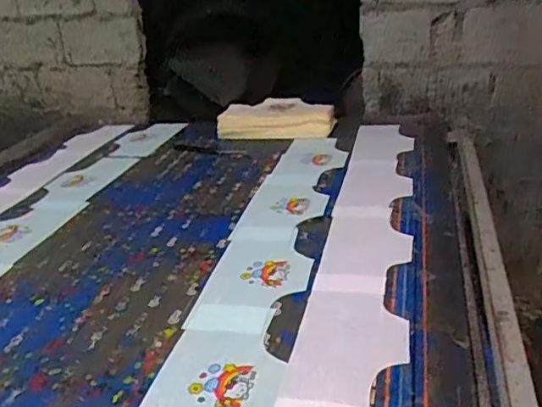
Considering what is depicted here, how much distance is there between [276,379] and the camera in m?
0.719

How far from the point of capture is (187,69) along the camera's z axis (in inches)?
111.75

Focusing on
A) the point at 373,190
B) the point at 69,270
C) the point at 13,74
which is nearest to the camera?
the point at 69,270

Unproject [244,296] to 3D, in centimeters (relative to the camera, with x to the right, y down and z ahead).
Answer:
(-4.2, 14.6, 88.2)

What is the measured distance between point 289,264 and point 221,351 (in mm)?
226

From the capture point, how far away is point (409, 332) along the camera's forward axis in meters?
0.789

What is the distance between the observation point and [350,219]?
43.35 inches

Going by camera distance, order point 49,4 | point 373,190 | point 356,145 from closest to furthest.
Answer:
point 373,190 → point 356,145 → point 49,4

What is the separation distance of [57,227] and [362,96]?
4.646 ft

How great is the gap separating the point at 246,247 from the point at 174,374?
1.089ft

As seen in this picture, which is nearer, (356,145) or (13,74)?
(356,145)

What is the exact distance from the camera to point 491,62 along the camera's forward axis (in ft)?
6.579

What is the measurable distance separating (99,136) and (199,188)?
1.929 feet

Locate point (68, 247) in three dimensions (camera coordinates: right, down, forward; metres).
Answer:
(-0.398, 0.086, 1.102)

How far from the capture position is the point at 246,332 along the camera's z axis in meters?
0.808

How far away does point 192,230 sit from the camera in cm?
110.0

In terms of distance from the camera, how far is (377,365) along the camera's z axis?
72.5 centimetres

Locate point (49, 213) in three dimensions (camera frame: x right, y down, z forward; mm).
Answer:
(-494, 22, 1250)

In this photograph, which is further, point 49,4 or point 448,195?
point 49,4

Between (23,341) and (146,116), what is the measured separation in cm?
186.4

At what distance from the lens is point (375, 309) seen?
82.5cm

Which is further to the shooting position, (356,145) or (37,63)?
(37,63)

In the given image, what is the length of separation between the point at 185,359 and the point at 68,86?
2067 mm
